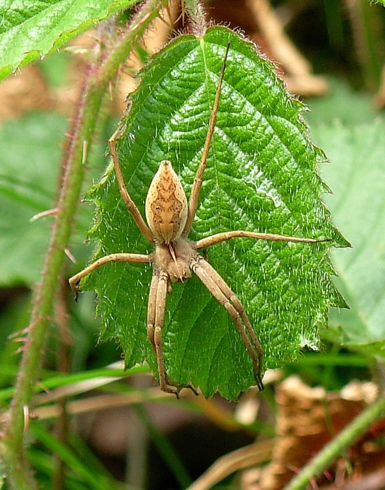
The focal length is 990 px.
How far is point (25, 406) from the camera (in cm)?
11.8
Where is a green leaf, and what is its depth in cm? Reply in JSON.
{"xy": [228, 202], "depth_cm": 11.1}
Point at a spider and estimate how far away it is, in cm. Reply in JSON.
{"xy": [182, 249], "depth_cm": 11.9}
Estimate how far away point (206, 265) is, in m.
0.117
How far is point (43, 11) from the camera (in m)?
0.107
